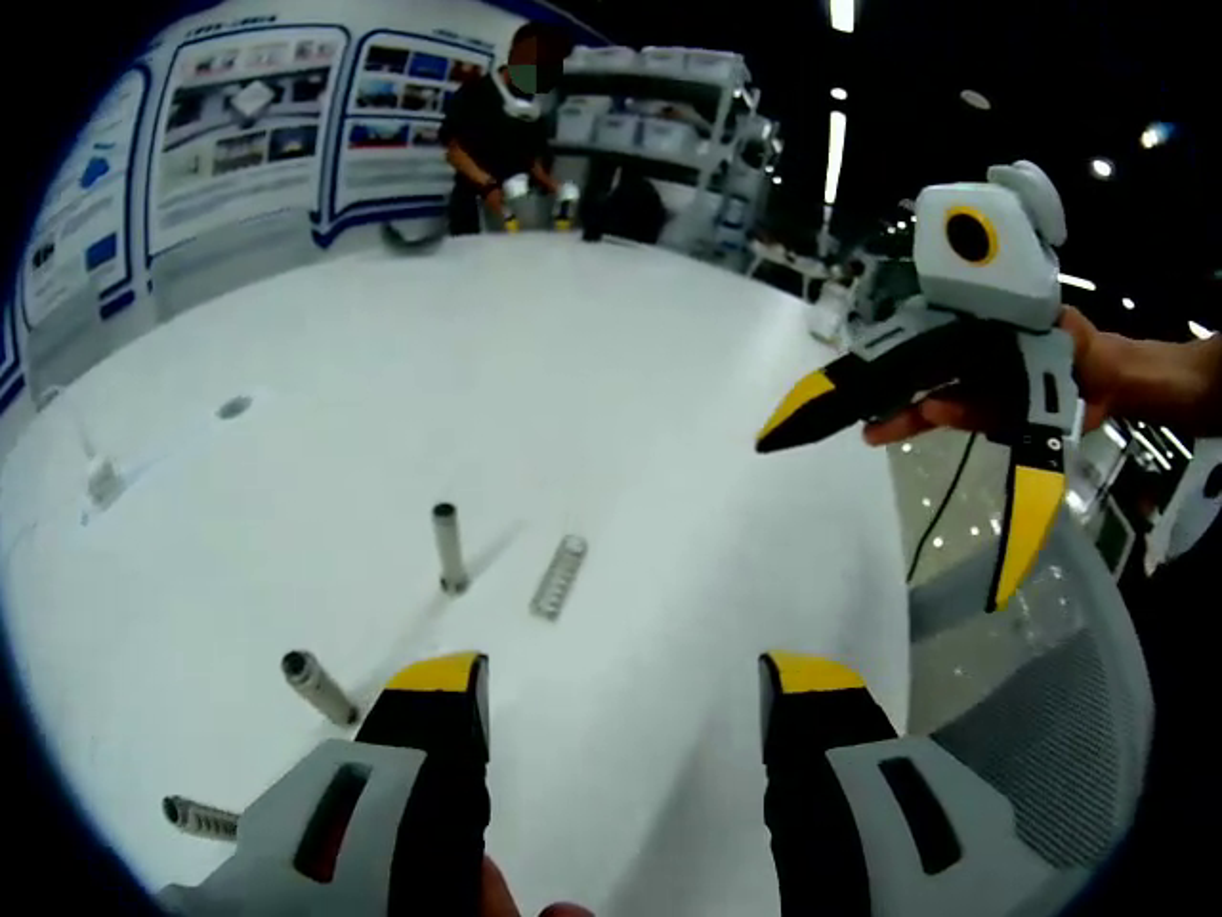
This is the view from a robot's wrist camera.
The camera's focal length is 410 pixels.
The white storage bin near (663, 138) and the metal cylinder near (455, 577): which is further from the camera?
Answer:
The white storage bin.
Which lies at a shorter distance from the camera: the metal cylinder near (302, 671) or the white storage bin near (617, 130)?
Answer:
The metal cylinder.
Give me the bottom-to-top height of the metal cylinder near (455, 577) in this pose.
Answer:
About 57 mm.
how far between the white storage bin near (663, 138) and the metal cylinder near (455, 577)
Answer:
About 2508 mm.
